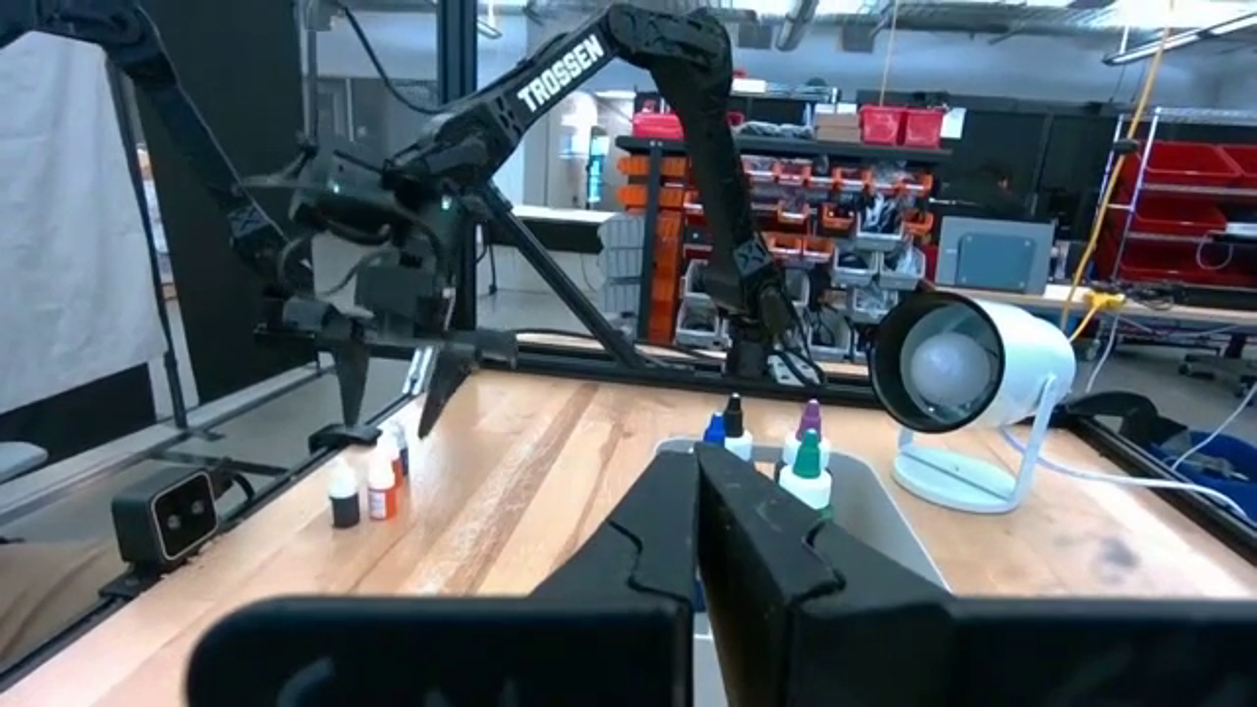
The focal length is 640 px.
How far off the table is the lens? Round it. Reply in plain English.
The camera is 25cm above the table.
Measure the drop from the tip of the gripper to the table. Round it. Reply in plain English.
To bring its tips level with the table, the hand must descend 20cm.
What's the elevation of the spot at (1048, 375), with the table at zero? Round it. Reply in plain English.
Measured up from the table, the spot at (1048, 375) is at 12cm.
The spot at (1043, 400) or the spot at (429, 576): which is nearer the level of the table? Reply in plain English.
The one that's lower is the spot at (429, 576).
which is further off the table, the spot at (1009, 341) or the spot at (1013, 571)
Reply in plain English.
The one that's higher is the spot at (1009, 341).
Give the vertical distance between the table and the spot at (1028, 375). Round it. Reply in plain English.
Measured up from the table, the spot at (1028, 375) is at 12cm.
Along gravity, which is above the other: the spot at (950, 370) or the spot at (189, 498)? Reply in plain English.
The one that's higher is the spot at (950, 370).
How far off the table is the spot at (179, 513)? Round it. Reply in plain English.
The spot at (179, 513) is 3cm above the table.
